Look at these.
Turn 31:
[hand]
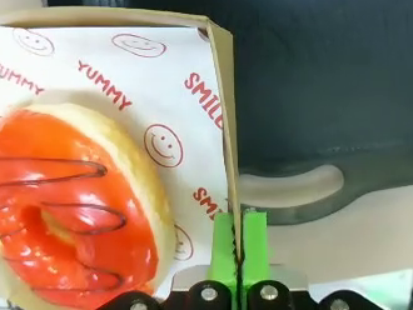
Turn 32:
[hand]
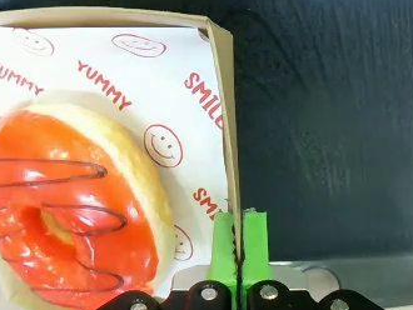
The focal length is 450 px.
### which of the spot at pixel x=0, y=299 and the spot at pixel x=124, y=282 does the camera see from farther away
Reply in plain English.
My answer is the spot at pixel x=0, y=299.

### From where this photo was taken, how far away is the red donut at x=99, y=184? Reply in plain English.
Approximately 15.5 centimeters.

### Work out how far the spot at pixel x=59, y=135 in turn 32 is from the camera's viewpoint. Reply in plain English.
Approximately 15.2 centimeters.

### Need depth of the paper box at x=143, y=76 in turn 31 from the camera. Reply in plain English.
Approximately 14.5 centimeters.

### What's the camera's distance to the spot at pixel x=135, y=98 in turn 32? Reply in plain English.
Maybe 15.0 centimeters.

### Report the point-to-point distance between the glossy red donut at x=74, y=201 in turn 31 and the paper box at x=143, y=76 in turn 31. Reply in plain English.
My estimate is 5.4 centimeters.

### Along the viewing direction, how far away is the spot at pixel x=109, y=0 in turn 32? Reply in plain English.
I'd estimate 18.7 centimeters.

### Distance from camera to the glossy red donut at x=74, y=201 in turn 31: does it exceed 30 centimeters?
No

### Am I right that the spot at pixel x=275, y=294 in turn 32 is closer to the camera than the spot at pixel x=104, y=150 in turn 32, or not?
Yes

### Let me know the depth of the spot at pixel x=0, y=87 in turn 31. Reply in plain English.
Its depth is about 15.8 centimeters.

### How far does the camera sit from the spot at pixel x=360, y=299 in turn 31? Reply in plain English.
The depth is 9.9 centimeters.

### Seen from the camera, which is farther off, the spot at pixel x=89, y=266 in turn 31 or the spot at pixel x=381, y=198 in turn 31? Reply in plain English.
The spot at pixel x=381, y=198 in turn 31 is further.

